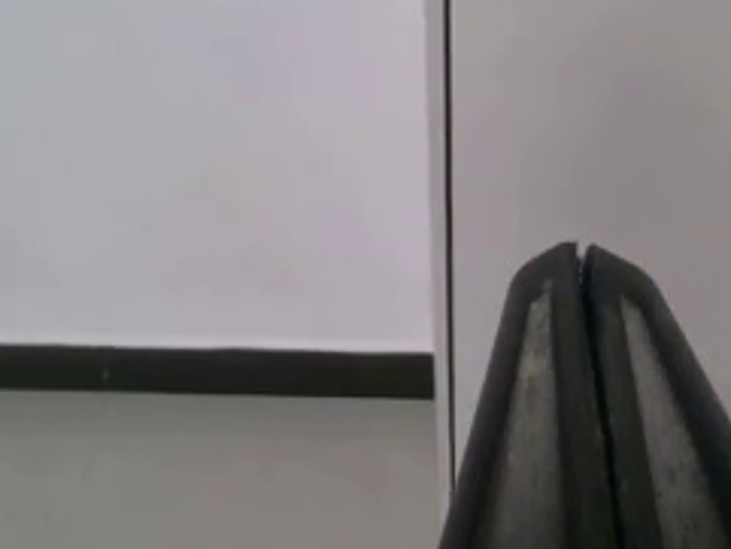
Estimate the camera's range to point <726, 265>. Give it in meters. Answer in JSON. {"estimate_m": 0.582}
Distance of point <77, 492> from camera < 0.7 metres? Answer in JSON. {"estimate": false}
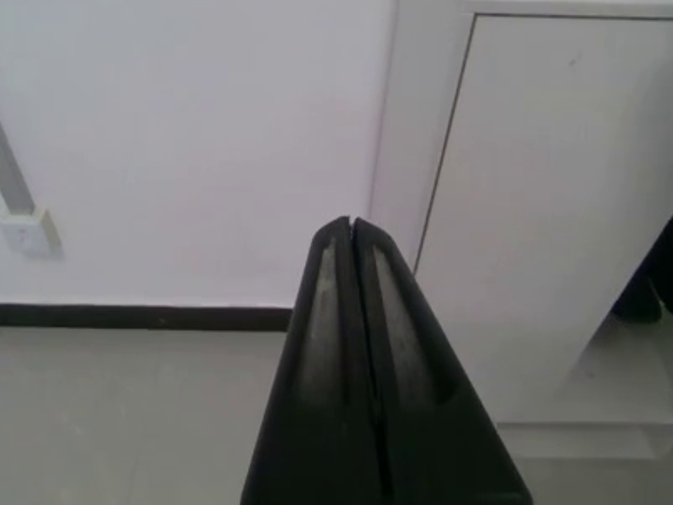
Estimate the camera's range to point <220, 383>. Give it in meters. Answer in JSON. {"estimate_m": 0.994}
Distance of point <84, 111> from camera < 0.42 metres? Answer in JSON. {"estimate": false}
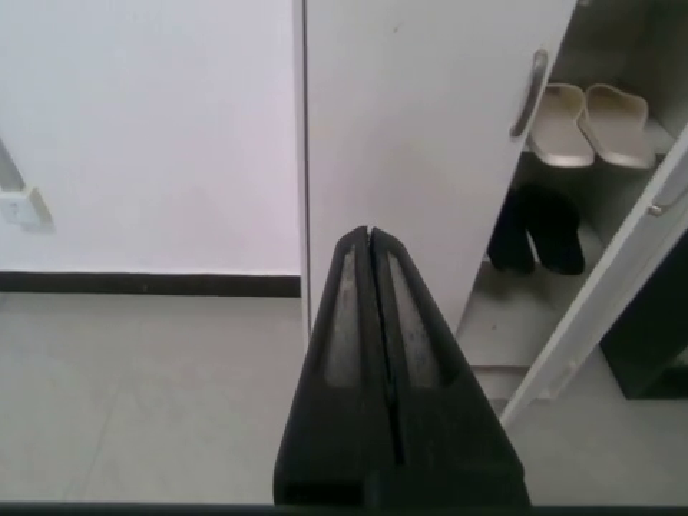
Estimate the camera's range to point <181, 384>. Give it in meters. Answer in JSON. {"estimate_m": 0.937}
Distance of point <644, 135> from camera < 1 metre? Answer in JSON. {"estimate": true}
